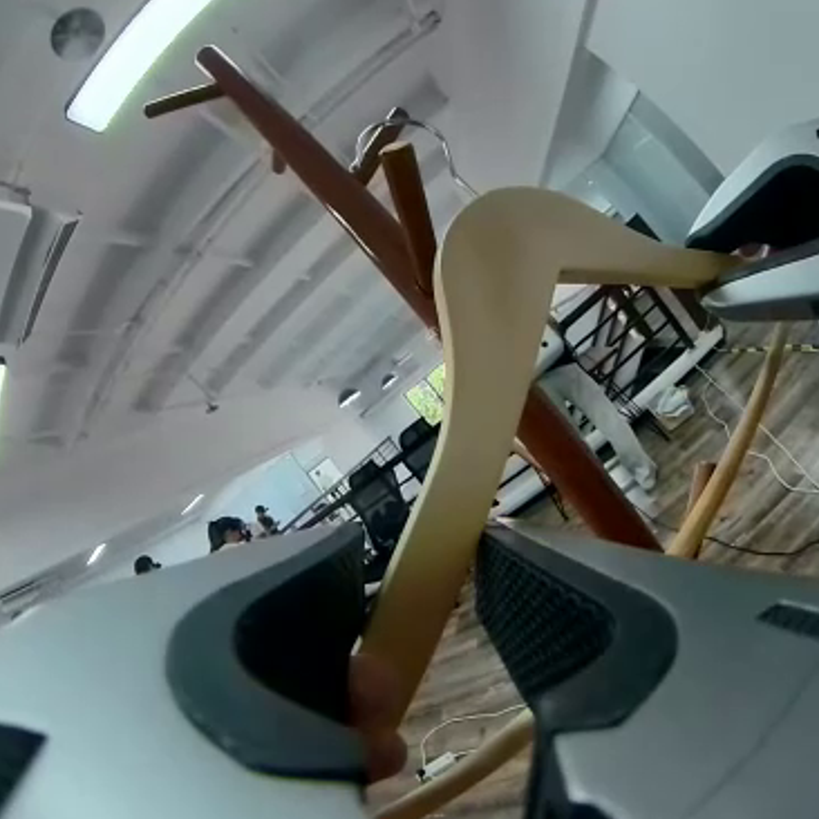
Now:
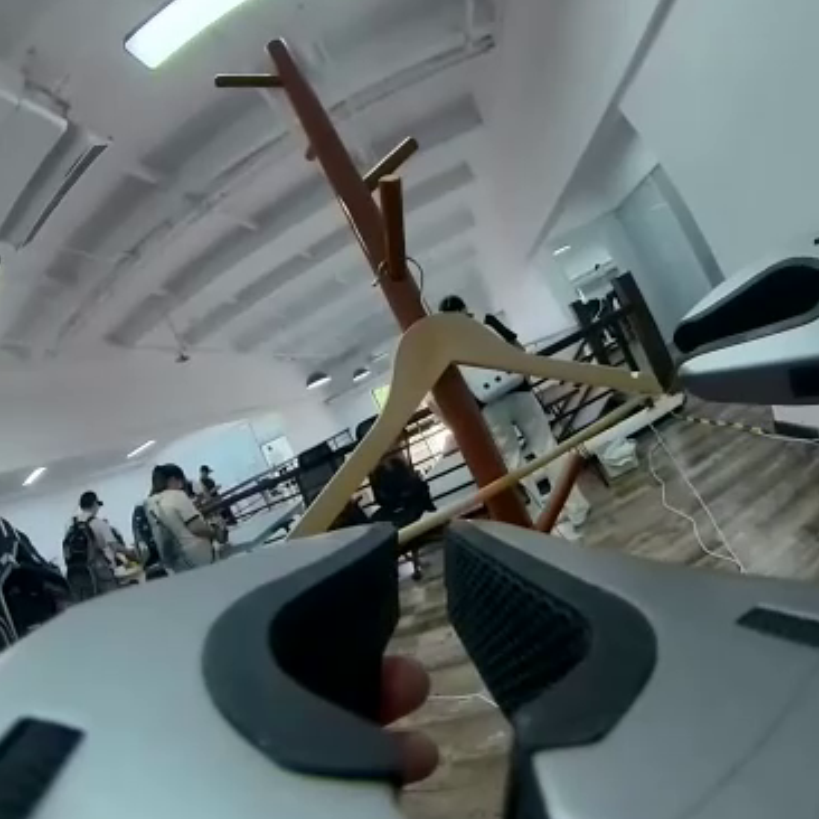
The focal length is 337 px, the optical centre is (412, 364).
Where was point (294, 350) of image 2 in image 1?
[318, 373]
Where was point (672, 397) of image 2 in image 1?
[710, 332]
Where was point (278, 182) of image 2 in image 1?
[261, 211]
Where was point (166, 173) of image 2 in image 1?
[148, 233]
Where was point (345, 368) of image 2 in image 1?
[372, 378]
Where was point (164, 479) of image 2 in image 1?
[221, 534]
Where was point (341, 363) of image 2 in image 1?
[367, 375]
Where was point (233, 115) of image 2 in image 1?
[199, 157]
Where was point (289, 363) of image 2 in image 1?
[317, 387]
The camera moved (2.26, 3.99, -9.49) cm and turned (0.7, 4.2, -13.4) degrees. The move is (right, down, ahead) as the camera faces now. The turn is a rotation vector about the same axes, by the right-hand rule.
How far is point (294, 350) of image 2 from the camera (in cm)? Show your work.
In image 1: (318, 373)
Lens distortion: small
Corrected for the turn = (318, 373) rotated by (-0.7, -4.2, 13.4) degrees = (291, 352)
Shift in x = 291 - 294 = -3 px, too small to triangulate
Depth by eye ~ 509.7 cm
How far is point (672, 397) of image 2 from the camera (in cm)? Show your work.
In image 1: (710, 332)
Lens distortion: too large to triangulate
Depth by eye ~ 263.0 cm
